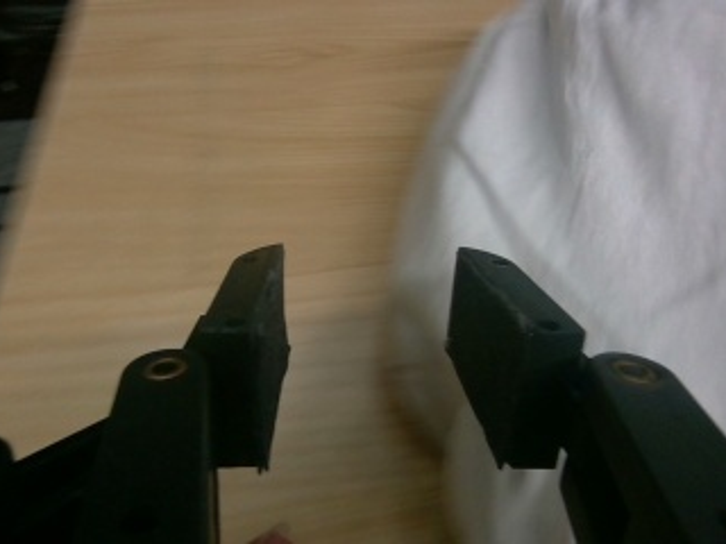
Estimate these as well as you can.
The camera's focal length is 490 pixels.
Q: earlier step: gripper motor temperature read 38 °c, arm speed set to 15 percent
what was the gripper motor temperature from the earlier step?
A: the gripper motor temperature was 38 °c.
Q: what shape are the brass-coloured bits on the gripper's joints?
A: round, like little rings
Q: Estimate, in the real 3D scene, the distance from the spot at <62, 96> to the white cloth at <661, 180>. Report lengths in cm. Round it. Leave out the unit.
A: 30
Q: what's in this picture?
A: a black two-fingered gripper is open over a light wooden surface with a rumpled white cloth on the right side.
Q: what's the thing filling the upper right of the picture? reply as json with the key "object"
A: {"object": "white cloth"}
